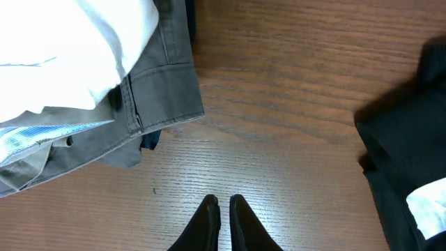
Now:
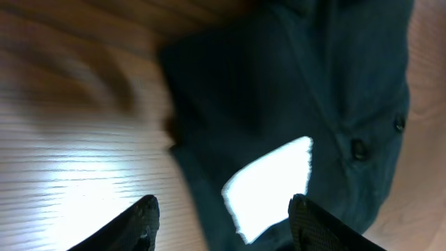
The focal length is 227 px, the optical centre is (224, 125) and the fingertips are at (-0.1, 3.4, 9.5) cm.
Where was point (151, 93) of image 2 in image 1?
[351, 142]
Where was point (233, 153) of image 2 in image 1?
[412, 176]
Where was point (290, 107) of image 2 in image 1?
out of view
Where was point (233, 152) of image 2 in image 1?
[413, 176]
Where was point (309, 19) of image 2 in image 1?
out of view
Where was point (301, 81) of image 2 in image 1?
out of view
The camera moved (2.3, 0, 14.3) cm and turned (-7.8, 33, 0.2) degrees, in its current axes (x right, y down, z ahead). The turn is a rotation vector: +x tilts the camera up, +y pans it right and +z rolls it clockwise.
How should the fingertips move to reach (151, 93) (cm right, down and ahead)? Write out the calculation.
In image 1: (351, 142)
Lens distortion: small
Without the rotation = (351, 142) rotated by (7.8, -33, -0.2) degrees = (209, 110)
Parallax in x = 209 - 151 = 58 px
Pixels from centre = 209 - 224 = -15 px
Depth = (focal length · move right - pixels from centre · move ahead) / parallax = (227 · 2.3 - (-15) · 14.3) / 58 = (522.1 - (-214.5)) / 58 = 736.6 / 58 = 12.7 cm
Right of the camera = (x - centre x) · depth / focal length = (151 - 224) · 12.7 / 227 = -4.1 cm
Down from the camera = (y - centre y) · depth / focal length = (93 - 125) · 12.7 / 227 = -1.8 cm
From the fingertips = (right, down, depth) - fingertips = (-4.1, -1.8, 12.7) - (-0.1, 3.4, 9.5) = (-4.0, -5.2, 3.2) cm
Between the fingers? no
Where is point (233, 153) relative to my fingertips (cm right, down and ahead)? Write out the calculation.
In image 1: (412, 176)
Lens distortion: small, but there's too little parallax to triangulate reliably
Depth by eye ≈ 13.8 cm
Right of the camera = (x - centre x) · depth / focal length = (233 - 224) · 13.8 / 227 = 0.5 cm
Down from the camera = (y - centre y) · depth / focal length = (153 - 125) · 13.8 / 227 = 1.7 cm
From the fingertips = (right, down, depth) - fingertips = (0.5, 1.7, 13.8) - (-0.1, 3.4, 9.5) = (0.6, -1.7, 4.3) cm
Between the fingers? no
